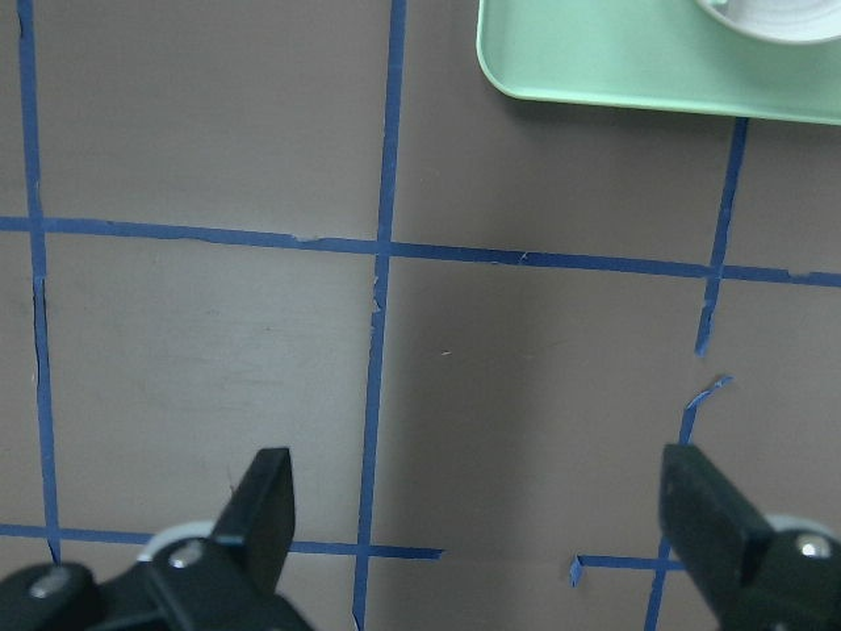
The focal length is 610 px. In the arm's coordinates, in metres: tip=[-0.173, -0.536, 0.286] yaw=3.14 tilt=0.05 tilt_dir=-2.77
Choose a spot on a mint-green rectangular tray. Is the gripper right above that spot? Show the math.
Mint-green rectangular tray: pixel (626, 53)
Where the gripper would land: (436, 293)
Gap right in the image ~ 0.129 m
Gap up in the image ~ 0.161 m
Image right, in the arm's axes = (cos(yaw), sin(yaw)) = (cos(3.14), sin(3.14)) = (-1.000, 0.002)
Image up, in the arm's axes = (-sin(yaw), cos(yaw)) = (-0.002, -1.000)
Move = gap right * image right + gap up * image up = 0.129 * (-1.000, 0.002) + 0.161 * (-0.002, -1.000) = (-0.129, -0.161) m
New position = tip + move = (-0.173, -0.536) + (-0.129, -0.161) = (-0.302, -0.697) m
Length of the move = sqrt((-0.129)**2 + (-0.161)**2) = 0.206 m
Lined up (within 0.02 m)? 0.206 >= 0.02, so no
